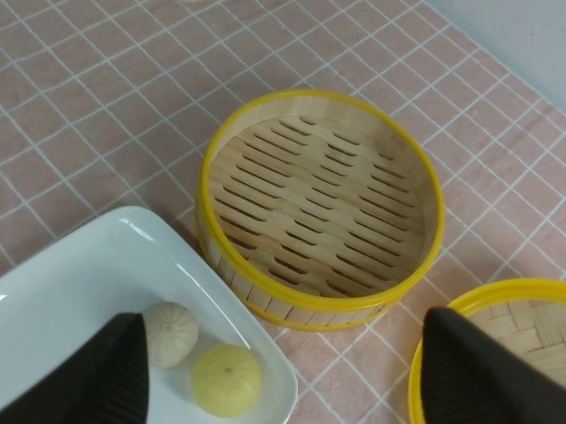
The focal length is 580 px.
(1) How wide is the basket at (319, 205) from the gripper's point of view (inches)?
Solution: 8.8 in.
